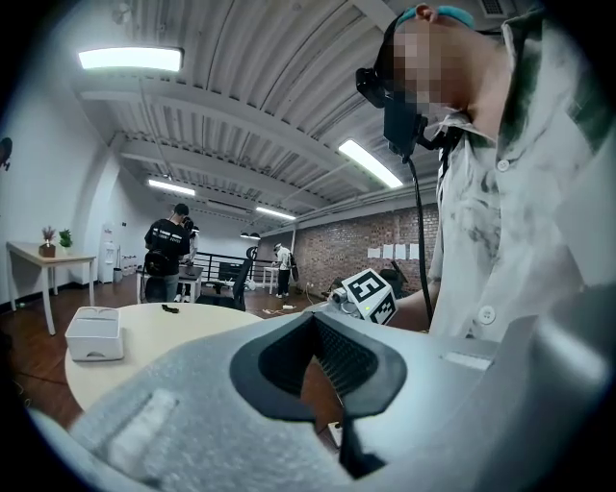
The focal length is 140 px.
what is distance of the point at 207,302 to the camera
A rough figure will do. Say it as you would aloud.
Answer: Four feet
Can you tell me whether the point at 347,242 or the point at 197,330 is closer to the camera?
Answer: The point at 197,330
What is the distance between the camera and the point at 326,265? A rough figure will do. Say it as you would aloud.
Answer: Fourteen feet
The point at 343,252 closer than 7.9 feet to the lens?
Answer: Nope
